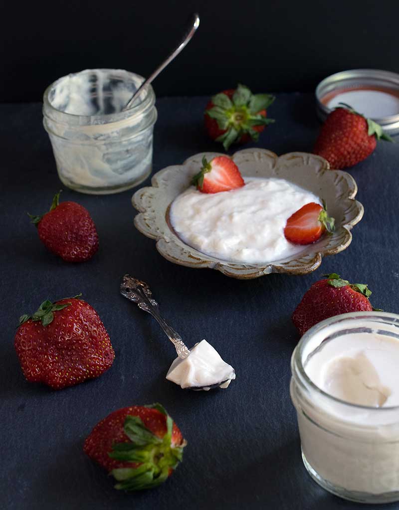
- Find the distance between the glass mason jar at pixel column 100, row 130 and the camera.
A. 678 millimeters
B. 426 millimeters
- A. 678 millimeters
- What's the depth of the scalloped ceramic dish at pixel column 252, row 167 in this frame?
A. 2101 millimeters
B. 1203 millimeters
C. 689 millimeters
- C. 689 millimeters
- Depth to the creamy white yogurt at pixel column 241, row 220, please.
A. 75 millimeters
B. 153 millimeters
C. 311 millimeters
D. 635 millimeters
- D. 635 millimeters
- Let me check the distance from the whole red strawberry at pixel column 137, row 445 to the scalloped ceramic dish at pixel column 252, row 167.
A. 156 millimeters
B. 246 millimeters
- B. 246 millimeters
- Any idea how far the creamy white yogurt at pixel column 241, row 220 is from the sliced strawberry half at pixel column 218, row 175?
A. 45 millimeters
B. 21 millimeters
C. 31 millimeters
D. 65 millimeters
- A. 45 millimeters
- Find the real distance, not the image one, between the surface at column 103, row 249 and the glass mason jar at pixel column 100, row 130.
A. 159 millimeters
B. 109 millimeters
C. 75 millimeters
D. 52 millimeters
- C. 75 millimeters
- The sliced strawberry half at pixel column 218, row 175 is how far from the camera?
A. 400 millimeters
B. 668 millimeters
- B. 668 millimeters
